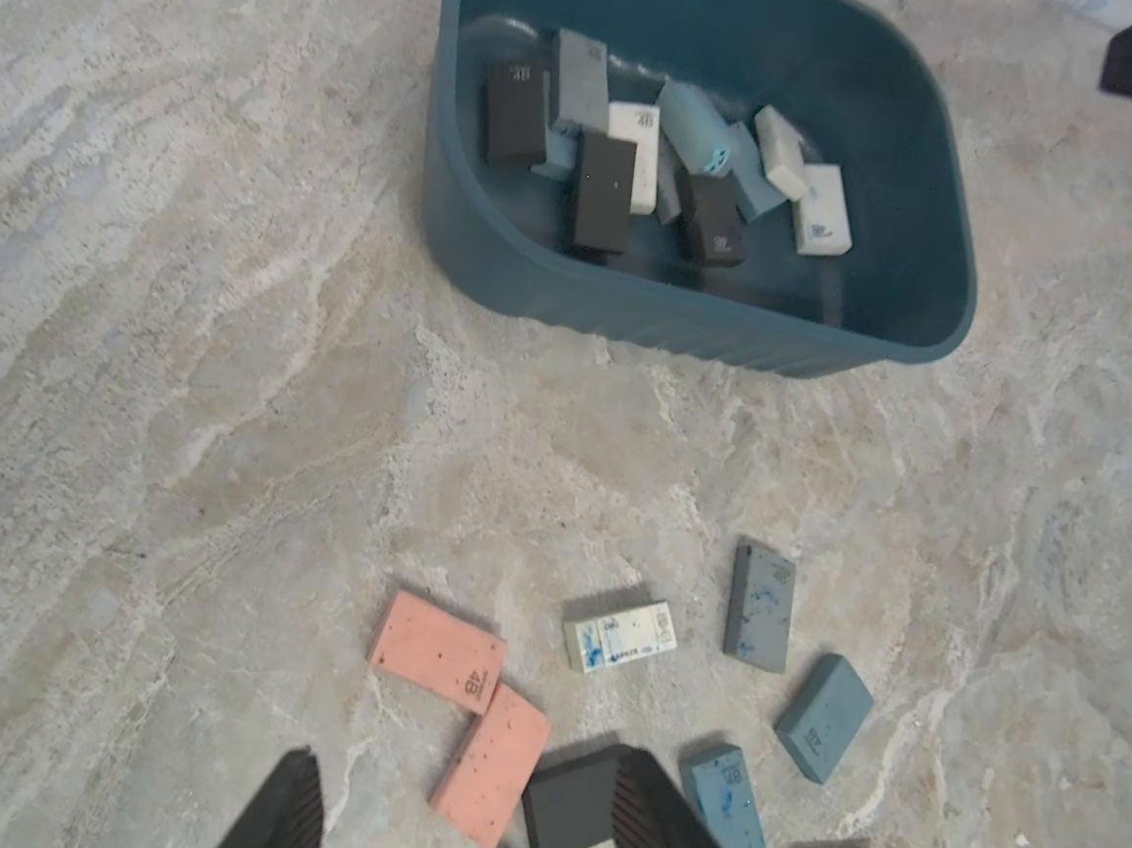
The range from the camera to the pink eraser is 22 centimetres.
